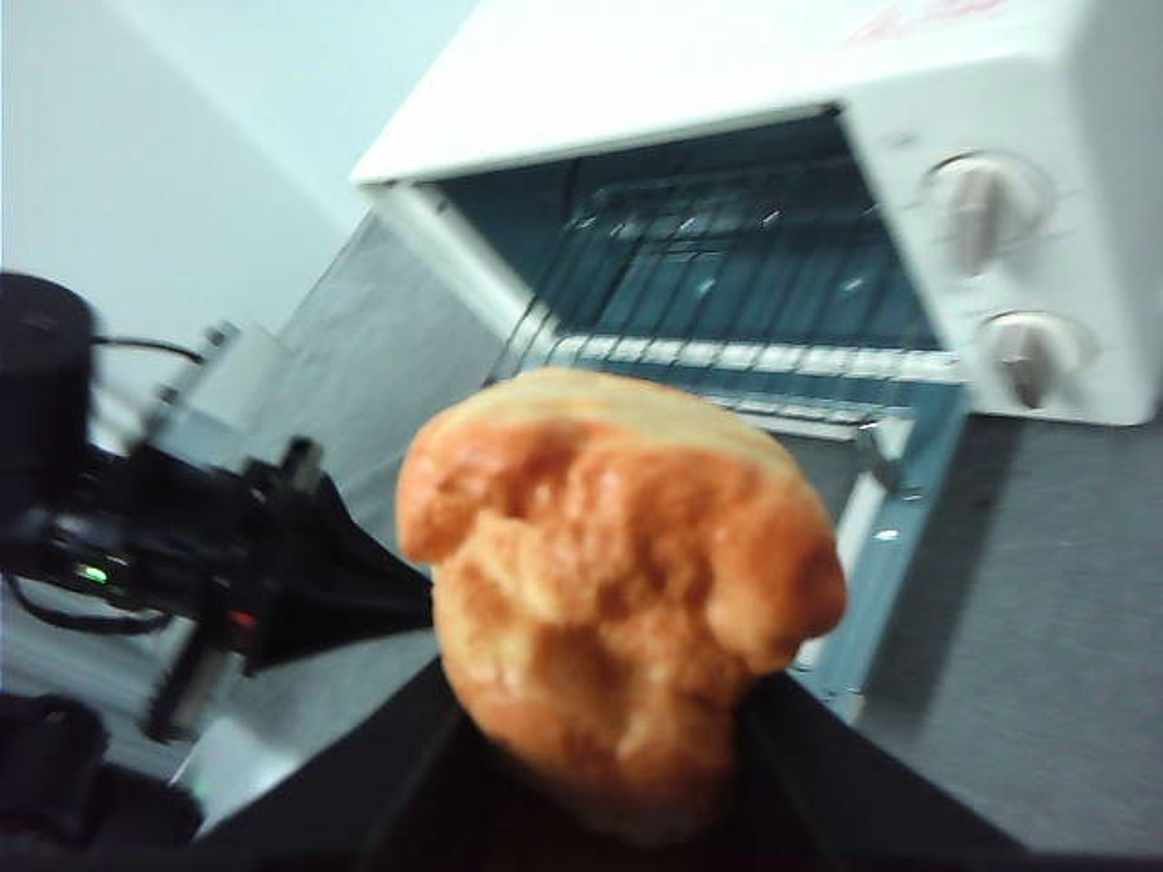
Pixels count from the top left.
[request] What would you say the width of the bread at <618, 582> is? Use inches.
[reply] My estimate is 1.7 in.
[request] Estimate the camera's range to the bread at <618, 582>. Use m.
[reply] That's 0.080 m.
